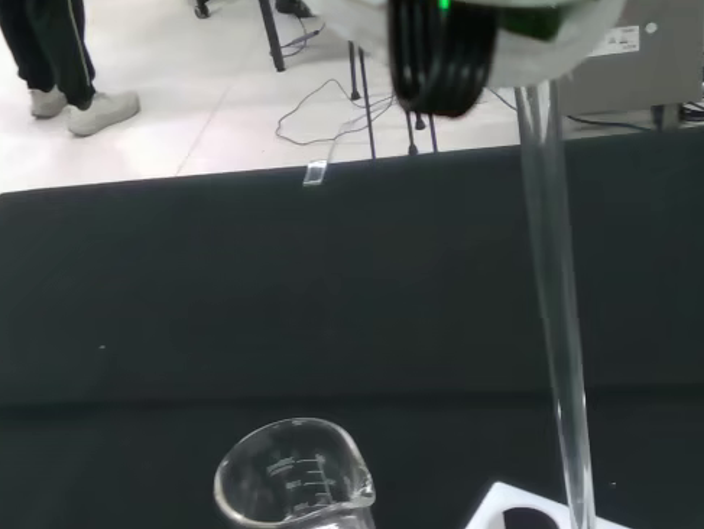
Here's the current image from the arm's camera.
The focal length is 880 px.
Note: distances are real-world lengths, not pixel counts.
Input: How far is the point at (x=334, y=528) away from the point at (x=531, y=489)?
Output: That's roughly 0.145 m.
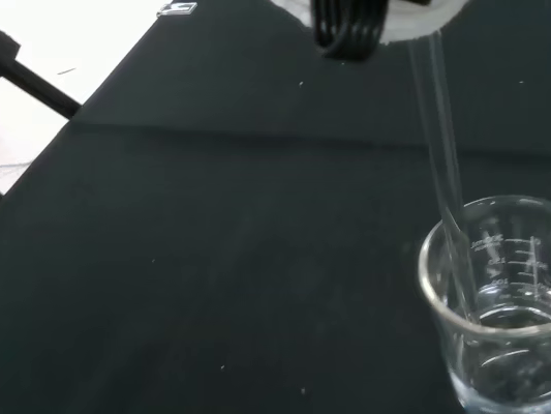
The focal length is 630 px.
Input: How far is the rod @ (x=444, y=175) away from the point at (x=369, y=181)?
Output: That's roughly 0.050 m.
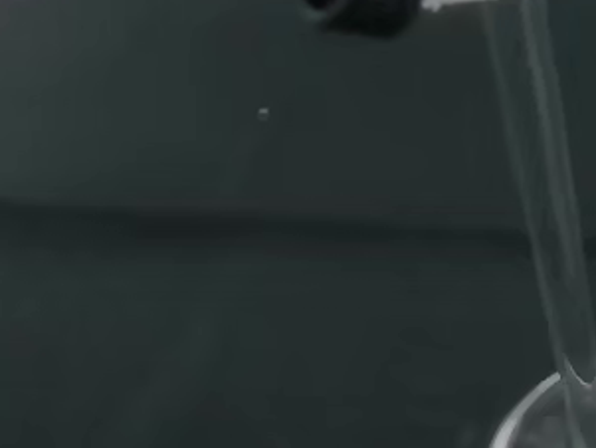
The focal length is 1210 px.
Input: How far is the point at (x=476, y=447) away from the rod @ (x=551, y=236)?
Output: That's roughly 0.086 m.
